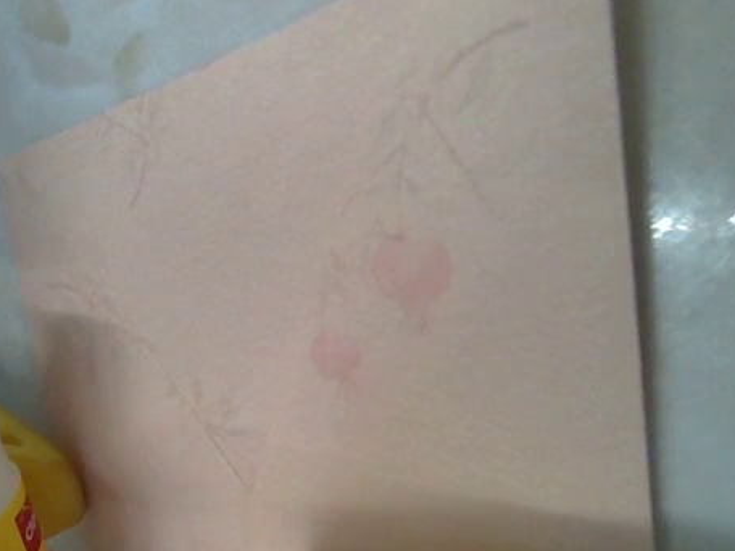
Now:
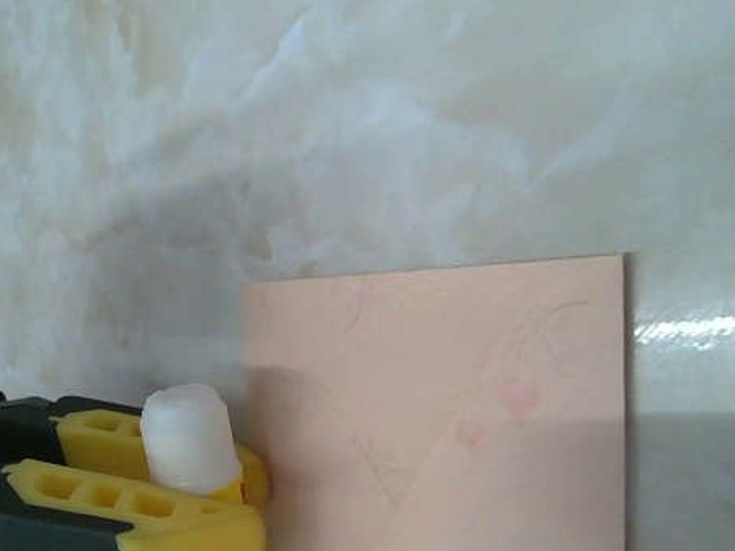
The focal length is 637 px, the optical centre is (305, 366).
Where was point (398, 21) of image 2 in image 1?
out of view
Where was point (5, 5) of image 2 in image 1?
out of view
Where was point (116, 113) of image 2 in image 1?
out of view
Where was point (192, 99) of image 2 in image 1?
out of view
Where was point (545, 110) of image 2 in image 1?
out of view
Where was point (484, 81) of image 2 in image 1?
out of view
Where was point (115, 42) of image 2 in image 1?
out of view
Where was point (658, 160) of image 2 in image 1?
out of view
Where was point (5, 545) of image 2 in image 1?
out of view
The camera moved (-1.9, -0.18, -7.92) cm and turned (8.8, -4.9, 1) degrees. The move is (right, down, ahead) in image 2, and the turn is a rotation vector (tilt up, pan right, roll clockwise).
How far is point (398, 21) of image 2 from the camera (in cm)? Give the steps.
Match in image 1: out of view, so can't triangulate
Depth ≈ 14.8 cm
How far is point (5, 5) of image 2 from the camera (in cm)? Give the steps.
Match in image 1: out of view, so can't triangulate
Depth ≈ 28.2 cm
